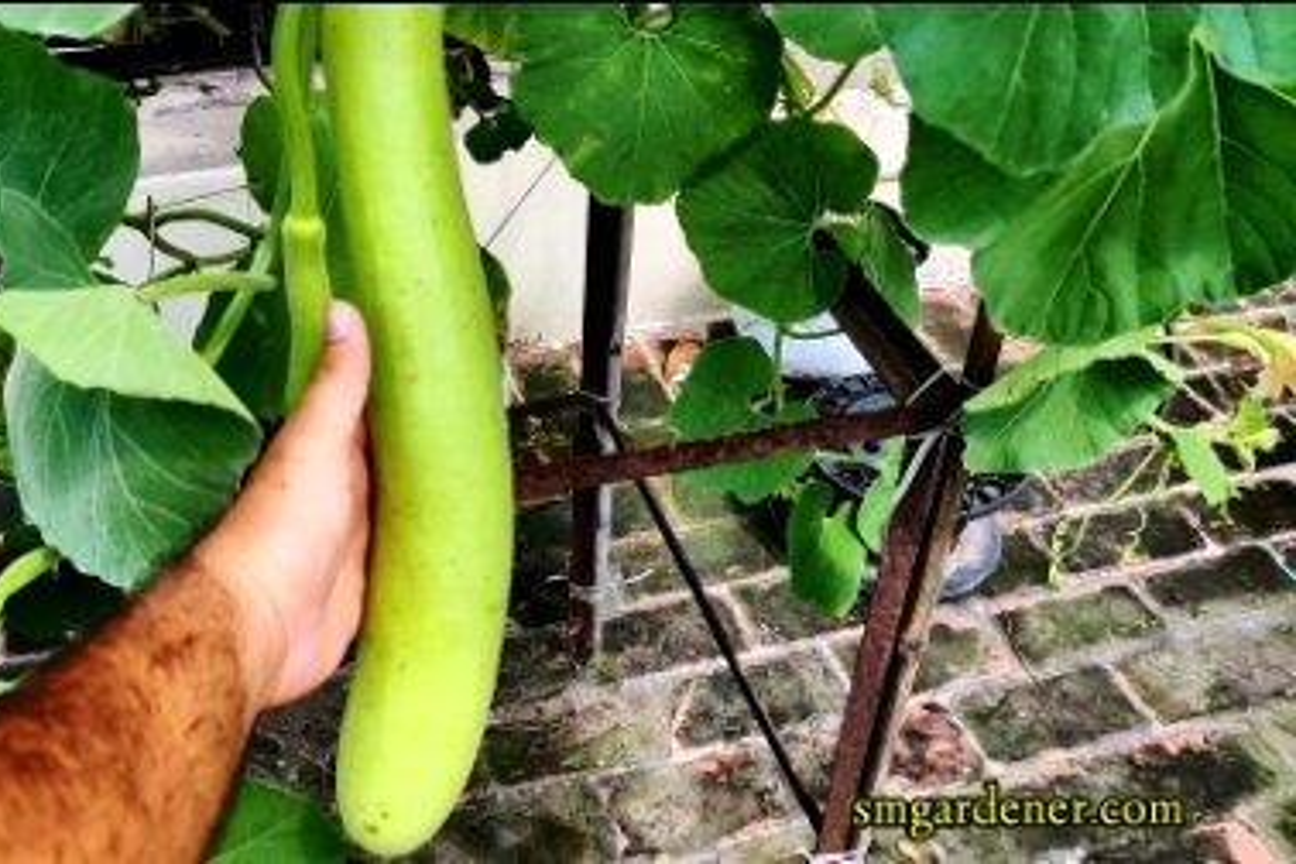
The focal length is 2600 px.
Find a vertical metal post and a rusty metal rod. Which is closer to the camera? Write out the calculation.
Vertical metal post: pixel (900, 615), depth ~ 194.0 cm
Rusty metal rod: pixel (725, 450), depth ~ 170.2 cm
Comparison: 170.2 < 194.0
Closer to the camera: rusty metal rod
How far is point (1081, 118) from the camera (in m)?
1.290
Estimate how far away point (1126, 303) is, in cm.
149.6
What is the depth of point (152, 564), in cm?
147.0
